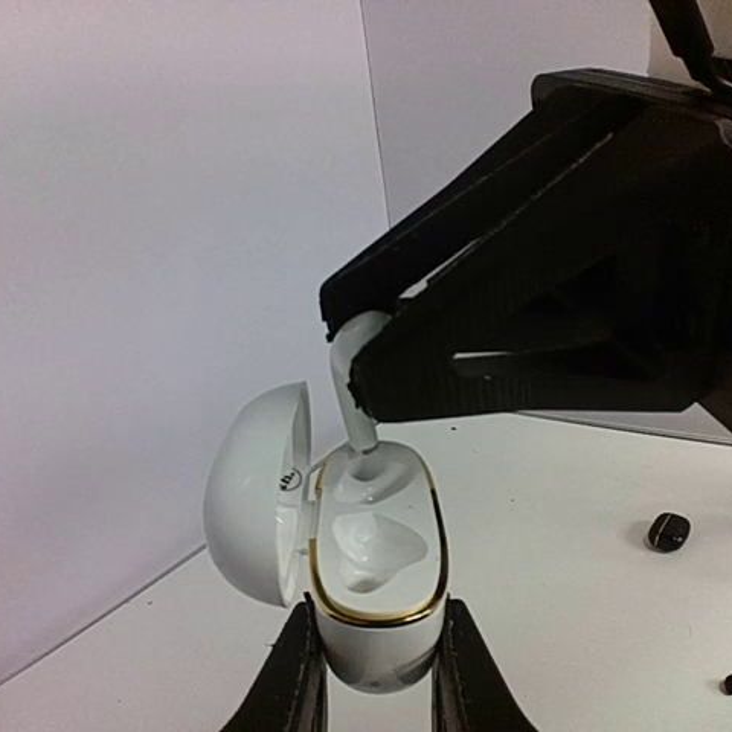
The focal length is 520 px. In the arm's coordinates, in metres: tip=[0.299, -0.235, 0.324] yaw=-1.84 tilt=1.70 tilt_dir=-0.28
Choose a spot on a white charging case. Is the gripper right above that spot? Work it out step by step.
White charging case: pixel (368, 526)
Where the gripper would land: (380, 625)
Gap right in the picture ≈ 0.001 m
Gap up in the picture ≈ -0.001 m
Picture right, in the arm's axes = (cos(yaw), sin(yaw)) = (cos(-1.84), sin(-1.84)) = (-0.266, -0.964)
Picture up, in the arm's axes = (-sin(yaw), cos(yaw)) = (0.964, -0.266)
Move = gap right * picture right + gap up * picture up = 0.001 * (-0.266, -0.964) + (-0.001) * (0.964, -0.266) = (-0.001, -0.001) m
Target = tip + move = (0.299, -0.235) + (-0.001, -0.001) = (0.298, -0.236) m
Distance to move = sqrt((-0.001)^2 + (-0.001)^2) = 0.001 m
Lined up (within 0.02 m)? 0.001 < 0.02, so yes
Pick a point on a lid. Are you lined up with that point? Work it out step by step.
Lid: pixel (255, 514)
Where the gripper would land: (380, 625)
Gap right in the picture ≈ -0.015 m
Gap up in the picture ≈ -0.006 m, ignoring height (the point only appears above the landing spot because of the viewpoint)
Picture right, in the arm's axes = (cos(yaw), sin(yaw)) = (cos(-1.84), sin(-1.84)) = (-0.266, -0.964)
Picture up, in the arm's axes = (-sin(yaw), cos(yaw)) = (0.964, -0.266)
Move = gap right * picture right + gap up * picture up = -0.015 * (-0.266, -0.964) + (-0.006) * (0.964, -0.266) = (-0.002, 0.016) m
Target = tip + move = (0.299, -0.235) + (-0.002, 0.016) = (0.297, -0.219) m
Distance to move = sqrt((-0.002)^2 + 0.016^2) = 0.016 m
Lined up (within 0.02 m)? 0.016 < 0.02, so yes
